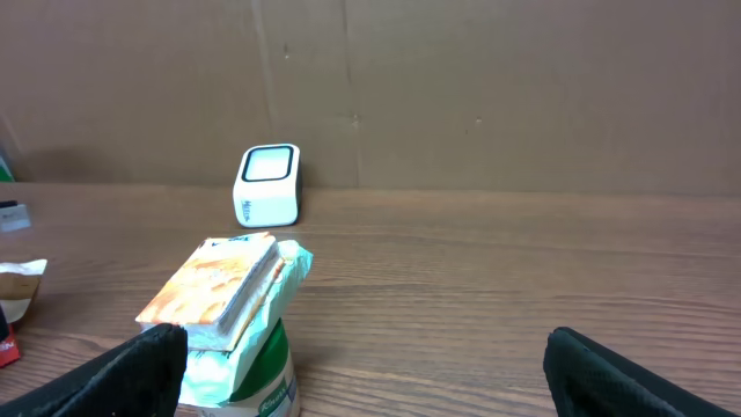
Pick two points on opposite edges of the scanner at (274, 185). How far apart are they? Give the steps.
Physical size ≈ 9.3 cm
Edge pixels: (234, 185), (300, 185)
Size in the image = 300 - 234 = 66 px
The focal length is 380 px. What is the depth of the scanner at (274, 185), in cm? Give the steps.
Distance = focal length × physical size / size in the image = 380 × 9.3 / 66 = 53.5 cm
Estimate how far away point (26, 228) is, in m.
0.599
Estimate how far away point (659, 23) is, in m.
0.456
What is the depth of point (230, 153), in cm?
68.7
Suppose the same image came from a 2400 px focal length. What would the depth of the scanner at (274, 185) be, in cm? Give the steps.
Distance = focal length × physical size / size in the image = 2400 × 9.3 / 66 = 338.2 cm
